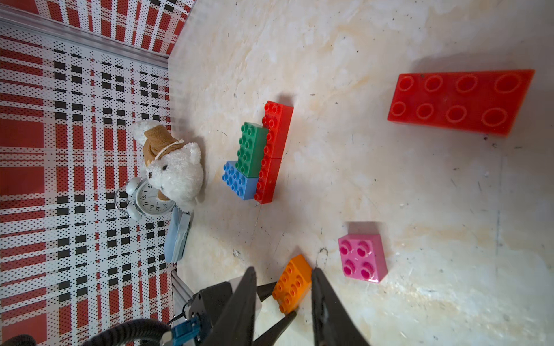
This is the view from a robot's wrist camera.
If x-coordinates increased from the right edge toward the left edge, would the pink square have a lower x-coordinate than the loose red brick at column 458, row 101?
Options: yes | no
no
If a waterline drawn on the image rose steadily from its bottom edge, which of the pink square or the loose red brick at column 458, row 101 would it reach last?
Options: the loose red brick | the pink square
the loose red brick
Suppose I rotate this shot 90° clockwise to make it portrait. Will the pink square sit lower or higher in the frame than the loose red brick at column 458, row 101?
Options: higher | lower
higher
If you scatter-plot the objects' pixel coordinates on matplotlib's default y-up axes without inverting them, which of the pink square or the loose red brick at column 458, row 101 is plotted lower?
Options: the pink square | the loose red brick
the loose red brick
